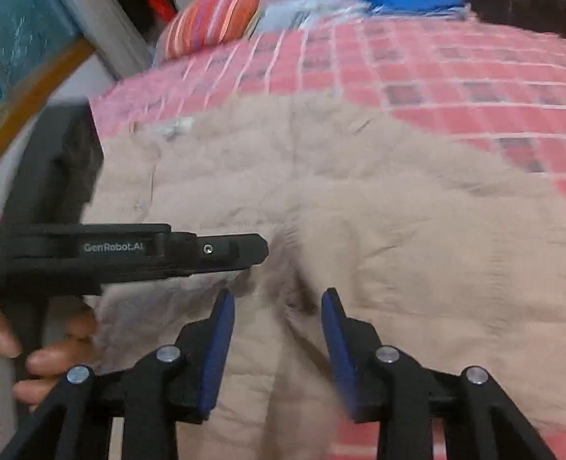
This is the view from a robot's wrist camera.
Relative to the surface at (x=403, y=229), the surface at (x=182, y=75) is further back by 316 mm.
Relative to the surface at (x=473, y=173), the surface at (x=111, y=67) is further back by 1389 mm.
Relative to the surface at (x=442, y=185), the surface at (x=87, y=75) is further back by 1241 mm.
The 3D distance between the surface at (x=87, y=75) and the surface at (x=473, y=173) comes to 2108 mm.
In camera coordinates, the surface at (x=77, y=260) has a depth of 118 mm.
